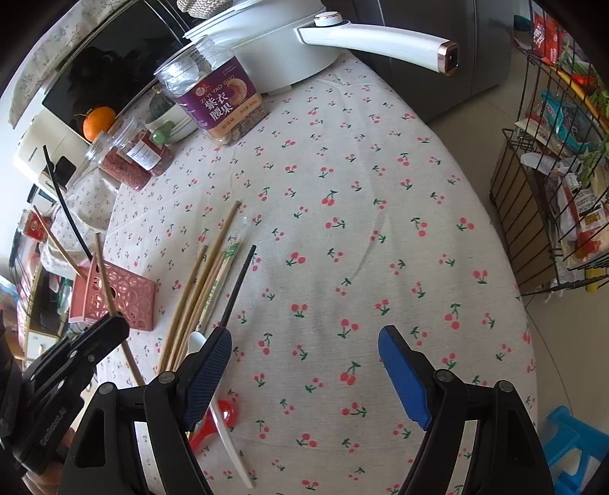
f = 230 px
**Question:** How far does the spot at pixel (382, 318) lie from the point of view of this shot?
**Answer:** ~165 mm.

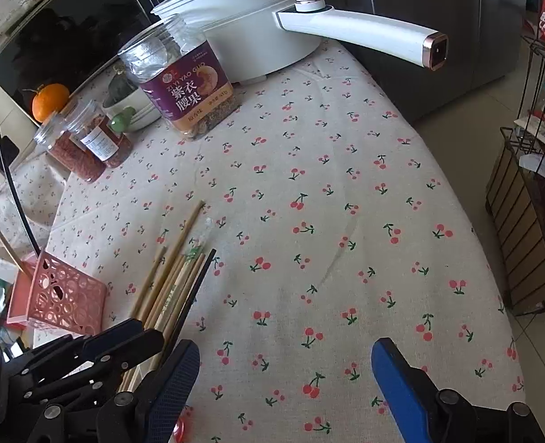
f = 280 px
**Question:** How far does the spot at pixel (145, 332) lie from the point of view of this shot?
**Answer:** ~160 mm.

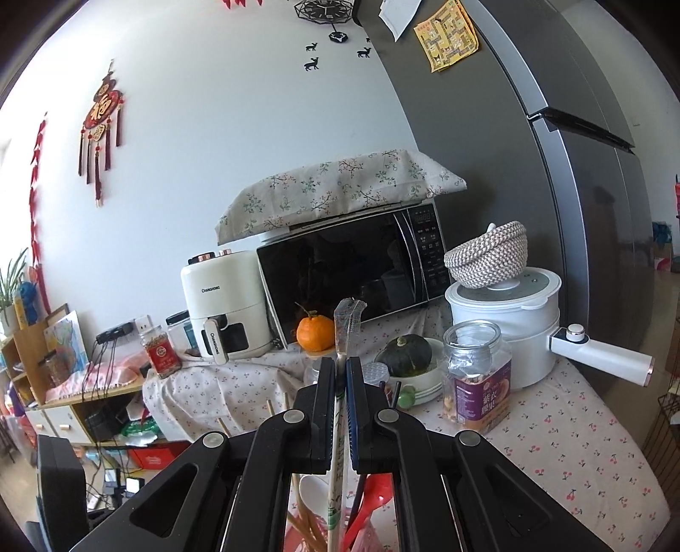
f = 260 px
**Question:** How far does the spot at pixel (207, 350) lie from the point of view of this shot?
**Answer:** ~650 mm.

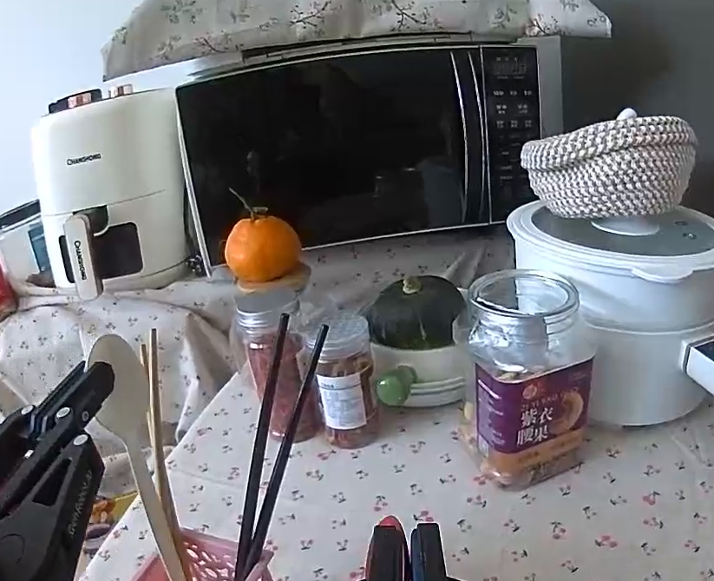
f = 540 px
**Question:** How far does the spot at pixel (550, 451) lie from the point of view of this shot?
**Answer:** ~409 mm.

